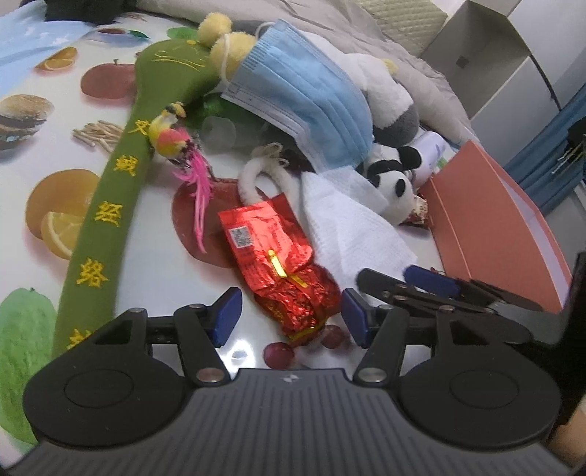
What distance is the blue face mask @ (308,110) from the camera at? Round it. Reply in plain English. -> The blue face mask @ (308,110) sits 21 cm from the camera.
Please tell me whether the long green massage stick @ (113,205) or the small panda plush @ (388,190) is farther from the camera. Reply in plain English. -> Between the long green massage stick @ (113,205) and the small panda plush @ (388,190), the more distant from the lens is the small panda plush.
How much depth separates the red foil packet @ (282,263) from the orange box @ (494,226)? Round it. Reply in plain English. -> With the red foil packet @ (282,263) set to zero depth, the orange box @ (494,226) sits at 6 cm.
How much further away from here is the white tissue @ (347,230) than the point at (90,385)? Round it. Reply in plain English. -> Measured from the camera, the white tissue @ (347,230) sits behind the point at (90,385) by 19 cm.
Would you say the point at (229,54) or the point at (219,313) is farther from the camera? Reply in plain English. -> As for the point at (229,54) and the point at (219,313), the farther away is the point at (229,54).
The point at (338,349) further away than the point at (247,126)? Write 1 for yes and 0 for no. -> 0
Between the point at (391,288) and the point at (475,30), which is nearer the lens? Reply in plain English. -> Checking the point at (475,30) against the point at (391,288), the one with less depth is the point at (391,288).
